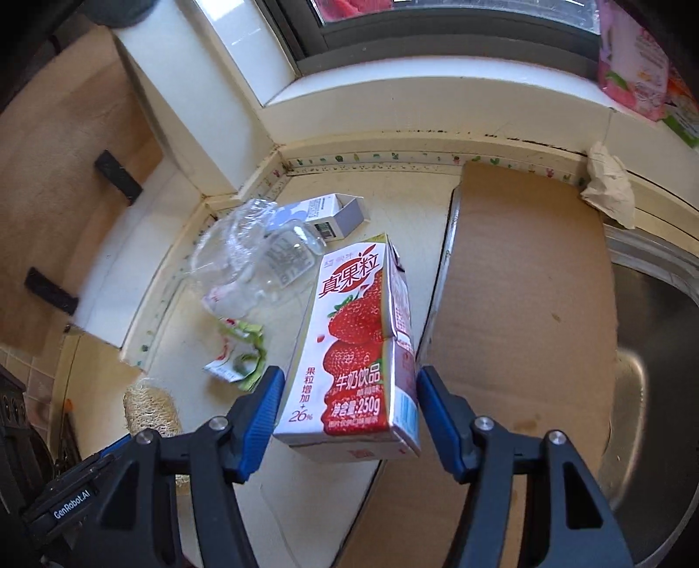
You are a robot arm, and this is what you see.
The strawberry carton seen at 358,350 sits 0.109 m from the camera.
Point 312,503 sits 0.165 m from the camera.
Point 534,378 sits 0.151 m from the camera.
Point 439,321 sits 0.194 m from the camera.
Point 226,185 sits 0.311 m from the camera.
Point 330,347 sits 0.117 m from the camera.
